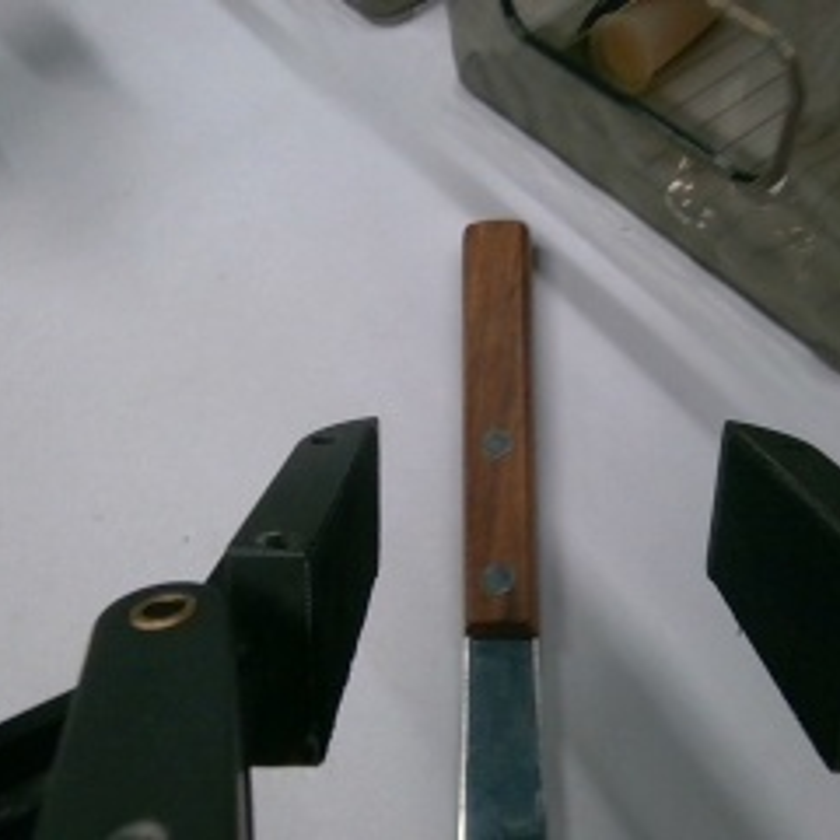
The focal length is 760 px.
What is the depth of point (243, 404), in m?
0.177
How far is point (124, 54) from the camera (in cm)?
26.1
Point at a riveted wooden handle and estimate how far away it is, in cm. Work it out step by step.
Location: (502, 568)
Endpoints: (468, 429), (534, 428)
Span in the image = sqrt((534 - 468)^2 + (429 - 428)^2) = 66 px
Real span ≈ 1.3 cm
Depth = focal length * real span / span in the image = 760 * 1.3 / 66 = 15.0 cm
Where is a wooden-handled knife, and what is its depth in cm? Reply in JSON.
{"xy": [502, 785], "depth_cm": 12.4}
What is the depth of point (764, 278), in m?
0.160
